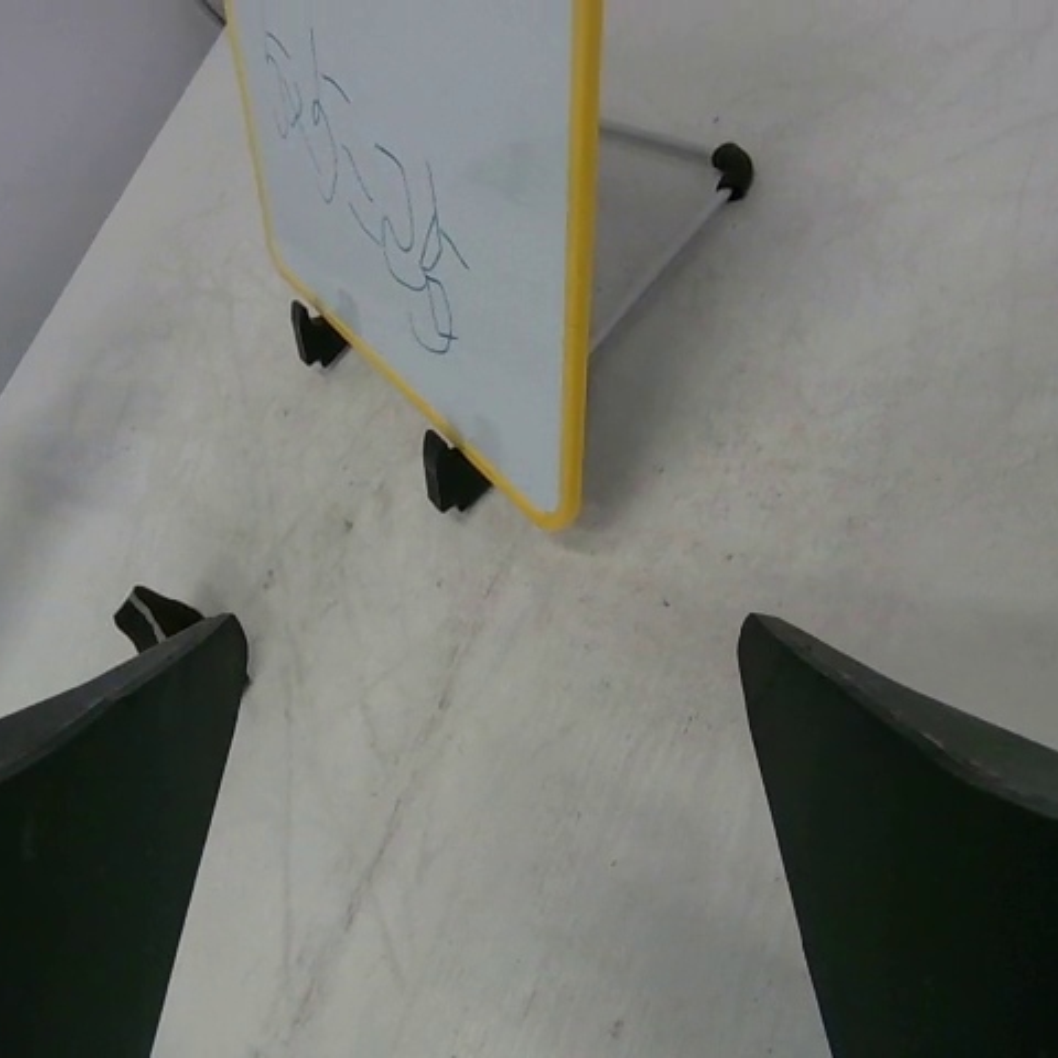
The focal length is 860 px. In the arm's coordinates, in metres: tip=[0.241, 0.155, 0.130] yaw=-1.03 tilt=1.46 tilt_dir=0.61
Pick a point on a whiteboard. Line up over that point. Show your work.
Whiteboard: at (428, 177)
Spot straight below the gripper: (742, 801)
Offset right in the picture ≈ -0.038 m
Offset up in the picture ≈ 0.184 m
Picture right, in the arm's axes = (cos(yaw), sin(yaw)) = (cos(-1.03), sin(-1.03)) = (0.515, -0.857)
Picture up, in the arm's axes = (-sin(yaw), cos(yaw)) = (0.857, 0.515)
Move = offset right × picture right + offset up × picture up = -0.038 × (0.515, -0.857) + 0.184 × (0.857, 0.515) = (0.138, 0.127) m
Goal = tip + move = (0.241, 0.155) + (0.138, 0.127) = (0.379, 0.282) m
Distance to move = √(0.138² + 0.127²) = 0.188 m
Lined up before the move (within 0.02 m)? 0.188 ≥ 0.02, so no
